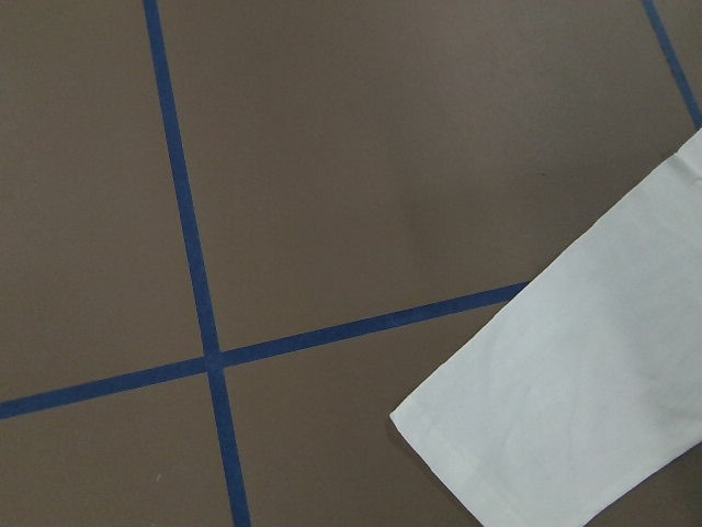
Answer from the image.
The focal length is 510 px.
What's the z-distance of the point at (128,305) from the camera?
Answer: It's roughly 32.7 cm from the lens.
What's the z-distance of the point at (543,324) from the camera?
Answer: It's roughly 35.1 cm from the lens.
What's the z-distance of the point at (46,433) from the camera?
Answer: It's roughly 30.5 cm from the lens.
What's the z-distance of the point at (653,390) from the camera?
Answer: It's roughly 34.8 cm from the lens.
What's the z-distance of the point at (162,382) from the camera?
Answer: It's roughly 31.9 cm from the lens.
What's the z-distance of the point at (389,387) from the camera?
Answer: It's roughly 33.2 cm from the lens.
